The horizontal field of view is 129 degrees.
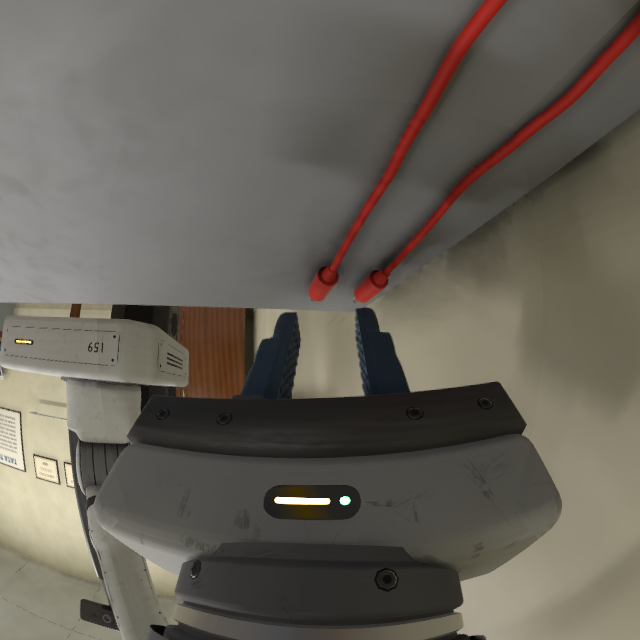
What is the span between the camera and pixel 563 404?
8.8 cm

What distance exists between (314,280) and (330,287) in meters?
0.01

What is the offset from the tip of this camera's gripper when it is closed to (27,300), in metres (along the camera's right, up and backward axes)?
(-0.284, 0.022, -0.004)

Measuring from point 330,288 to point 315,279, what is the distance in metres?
0.01

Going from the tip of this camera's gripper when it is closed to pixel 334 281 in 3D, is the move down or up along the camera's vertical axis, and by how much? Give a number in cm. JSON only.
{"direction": "up", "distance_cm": 2.5}

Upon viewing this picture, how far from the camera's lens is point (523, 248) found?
0.371 feet

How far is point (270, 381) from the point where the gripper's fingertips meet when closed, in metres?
0.07

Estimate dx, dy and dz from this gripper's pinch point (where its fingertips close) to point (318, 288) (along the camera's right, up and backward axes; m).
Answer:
(-0.005, 0.022, -0.004)

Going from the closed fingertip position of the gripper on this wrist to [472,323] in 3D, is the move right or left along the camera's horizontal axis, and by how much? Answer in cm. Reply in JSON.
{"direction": "right", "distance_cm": 8.5}

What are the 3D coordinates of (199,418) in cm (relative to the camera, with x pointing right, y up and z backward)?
(-3.4, -2.7, -7.1)

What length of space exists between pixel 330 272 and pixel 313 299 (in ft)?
0.12

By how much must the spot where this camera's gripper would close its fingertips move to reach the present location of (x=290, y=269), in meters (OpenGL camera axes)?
(-0.022, 0.033, -0.001)

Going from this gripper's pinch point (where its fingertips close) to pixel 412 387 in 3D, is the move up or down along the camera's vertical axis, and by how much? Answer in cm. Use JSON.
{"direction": "down", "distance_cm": 4.9}

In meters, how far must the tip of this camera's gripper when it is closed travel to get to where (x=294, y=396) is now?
0.54

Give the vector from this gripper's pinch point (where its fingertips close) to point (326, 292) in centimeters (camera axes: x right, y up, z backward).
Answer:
(0.0, 2.0, -0.8)

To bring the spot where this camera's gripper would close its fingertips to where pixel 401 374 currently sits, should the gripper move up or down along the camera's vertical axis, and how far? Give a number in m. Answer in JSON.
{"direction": "down", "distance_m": 0.017}

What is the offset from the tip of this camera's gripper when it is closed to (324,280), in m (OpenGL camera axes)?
(-0.002, 0.025, 0.004)

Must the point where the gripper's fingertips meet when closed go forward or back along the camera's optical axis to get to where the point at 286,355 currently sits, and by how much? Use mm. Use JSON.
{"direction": "back", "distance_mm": 42}

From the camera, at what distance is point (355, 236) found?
121 mm

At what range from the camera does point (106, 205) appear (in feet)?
0.28
